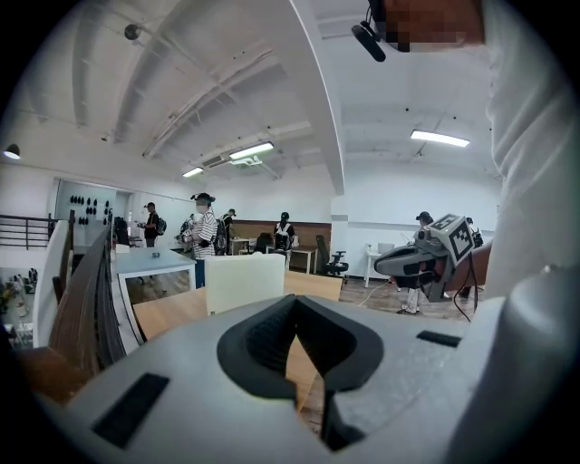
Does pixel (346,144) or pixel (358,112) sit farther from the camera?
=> Pixel (346,144).
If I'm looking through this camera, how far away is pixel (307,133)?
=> 2.59 meters.
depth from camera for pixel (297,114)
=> 2.19 meters.
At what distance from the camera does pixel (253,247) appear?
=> 4.11 meters.
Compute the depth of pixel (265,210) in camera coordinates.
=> 4.34 meters.
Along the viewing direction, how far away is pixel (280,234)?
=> 2.74 meters.
